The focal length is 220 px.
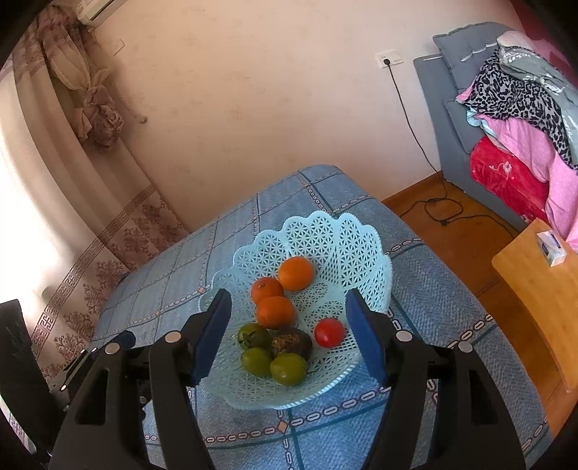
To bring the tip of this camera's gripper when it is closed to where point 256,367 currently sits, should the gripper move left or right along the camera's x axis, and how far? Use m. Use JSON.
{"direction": "left", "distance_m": 0.028}

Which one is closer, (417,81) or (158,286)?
(158,286)

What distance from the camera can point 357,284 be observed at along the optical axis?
20.3 cm

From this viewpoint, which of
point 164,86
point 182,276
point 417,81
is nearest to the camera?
point 182,276

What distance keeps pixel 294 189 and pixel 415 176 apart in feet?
3.976

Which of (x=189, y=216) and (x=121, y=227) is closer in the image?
(x=121, y=227)

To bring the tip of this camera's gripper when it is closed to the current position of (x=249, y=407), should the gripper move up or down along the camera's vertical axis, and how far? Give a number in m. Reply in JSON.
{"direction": "down", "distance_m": 0.081}

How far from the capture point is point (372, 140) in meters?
1.126

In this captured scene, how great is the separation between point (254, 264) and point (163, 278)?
32.3cm

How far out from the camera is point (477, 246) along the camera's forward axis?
82.2cm

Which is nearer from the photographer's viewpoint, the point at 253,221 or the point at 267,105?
the point at 253,221

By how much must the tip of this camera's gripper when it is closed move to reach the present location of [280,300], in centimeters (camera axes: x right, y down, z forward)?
(-0.7, 2.5, 8.3)

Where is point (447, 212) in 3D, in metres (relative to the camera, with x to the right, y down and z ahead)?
(0.969, -0.148, 1.076)

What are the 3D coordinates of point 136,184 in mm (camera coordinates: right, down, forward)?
(-844, -298, 1010)

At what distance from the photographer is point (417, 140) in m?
1.136

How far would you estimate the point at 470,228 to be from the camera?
90.9cm

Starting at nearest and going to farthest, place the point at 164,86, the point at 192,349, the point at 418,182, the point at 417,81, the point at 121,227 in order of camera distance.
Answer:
1. the point at 192,349
2. the point at 121,227
3. the point at 164,86
4. the point at 417,81
5. the point at 418,182

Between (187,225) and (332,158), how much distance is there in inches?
37.39

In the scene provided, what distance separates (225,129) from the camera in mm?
1017

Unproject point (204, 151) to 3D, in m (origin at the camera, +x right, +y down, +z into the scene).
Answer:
(-0.436, -0.456, 1.063)

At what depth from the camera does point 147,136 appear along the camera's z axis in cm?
95.4

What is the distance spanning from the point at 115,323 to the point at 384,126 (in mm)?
1492

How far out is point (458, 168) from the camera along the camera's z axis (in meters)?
1.046

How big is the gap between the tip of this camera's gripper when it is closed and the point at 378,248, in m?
0.091

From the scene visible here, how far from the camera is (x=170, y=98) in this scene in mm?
875

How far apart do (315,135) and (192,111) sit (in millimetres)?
667

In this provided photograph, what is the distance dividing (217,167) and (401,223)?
1.067m
